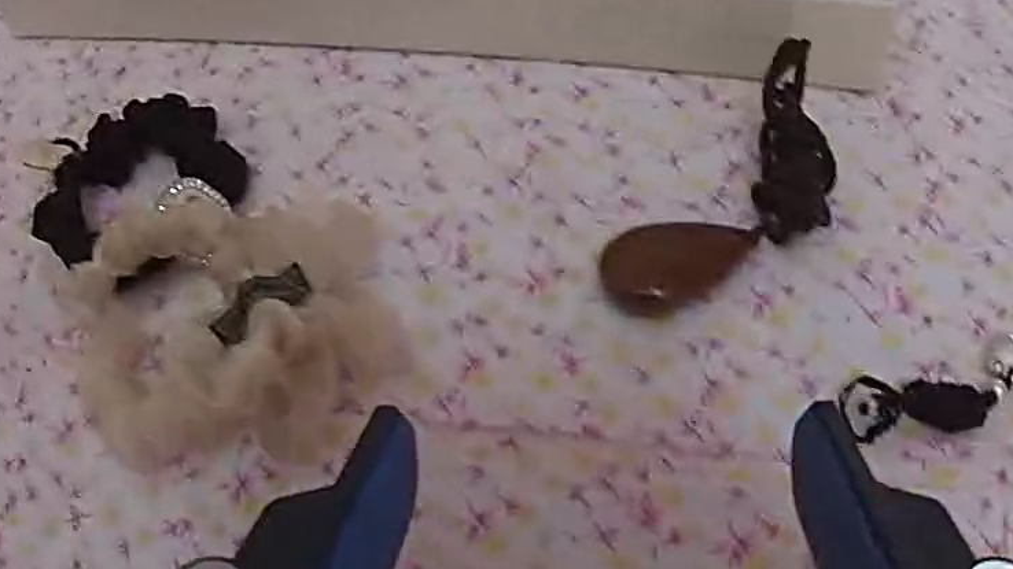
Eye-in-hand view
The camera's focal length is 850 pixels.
[request] If your gaze crosses the photo side to side and lands on the brown pendant earlier than the cream scrunchie, which edge is it heading toward, left or right?
[reply] left
[request] Would making a life-size cutout of the brown pendant as large as the cream scrunchie really is require scaling it down?
[reply] no
[request] Suppose a half-photo thumbnail must exclude the cream scrunchie. Which half, right or left, should it show?
[reply] right
